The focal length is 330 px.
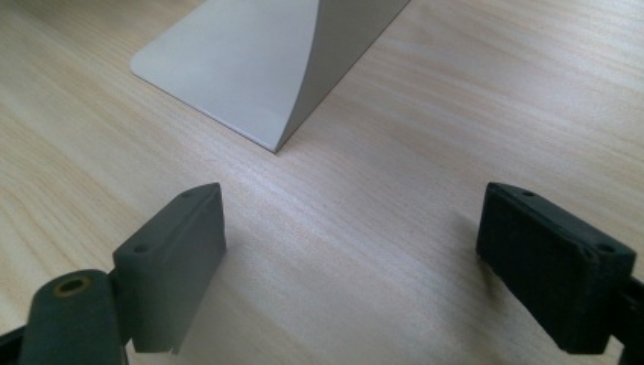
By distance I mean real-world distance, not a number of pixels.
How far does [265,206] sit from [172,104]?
0.201ft

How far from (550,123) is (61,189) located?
182 mm

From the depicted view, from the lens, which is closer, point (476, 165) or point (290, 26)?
point (476, 165)

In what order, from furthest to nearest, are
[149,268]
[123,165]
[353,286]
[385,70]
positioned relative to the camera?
[385,70] → [123,165] → [353,286] → [149,268]

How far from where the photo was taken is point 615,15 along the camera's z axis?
0.157m

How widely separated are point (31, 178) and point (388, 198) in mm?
127

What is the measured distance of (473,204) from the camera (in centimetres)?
11.1

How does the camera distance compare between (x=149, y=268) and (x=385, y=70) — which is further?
(x=385, y=70)

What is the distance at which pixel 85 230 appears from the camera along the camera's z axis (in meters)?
0.108

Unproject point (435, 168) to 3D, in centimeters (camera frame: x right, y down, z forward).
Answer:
(4.1, -0.5, 11.8)

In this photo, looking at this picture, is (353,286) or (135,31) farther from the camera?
(135,31)

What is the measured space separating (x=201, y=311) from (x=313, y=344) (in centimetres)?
3.4

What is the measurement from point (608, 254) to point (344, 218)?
6.7 centimetres

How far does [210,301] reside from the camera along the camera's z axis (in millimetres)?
97

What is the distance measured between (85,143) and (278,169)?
7.5cm

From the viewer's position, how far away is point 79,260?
103 millimetres

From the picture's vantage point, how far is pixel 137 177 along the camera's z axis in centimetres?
11.7

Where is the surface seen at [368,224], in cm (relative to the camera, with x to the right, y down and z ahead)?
(1.5, 1.4, 10.8)

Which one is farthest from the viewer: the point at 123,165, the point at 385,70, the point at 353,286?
the point at 385,70

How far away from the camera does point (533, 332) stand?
92mm

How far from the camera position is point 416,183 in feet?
0.377

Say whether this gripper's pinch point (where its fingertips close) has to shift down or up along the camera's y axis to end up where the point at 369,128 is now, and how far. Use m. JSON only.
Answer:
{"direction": "up", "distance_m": 0.027}

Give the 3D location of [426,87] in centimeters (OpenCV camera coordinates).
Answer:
(4.3, -3.9, 13.6)

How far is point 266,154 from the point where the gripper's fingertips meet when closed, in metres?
0.035

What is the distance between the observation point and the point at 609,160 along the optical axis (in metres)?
0.119

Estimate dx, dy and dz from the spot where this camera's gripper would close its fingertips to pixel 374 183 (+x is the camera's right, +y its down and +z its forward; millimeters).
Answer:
(10, -6, 3)

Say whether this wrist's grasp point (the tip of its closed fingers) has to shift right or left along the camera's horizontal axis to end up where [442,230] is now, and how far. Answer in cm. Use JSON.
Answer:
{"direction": "right", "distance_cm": 3.0}
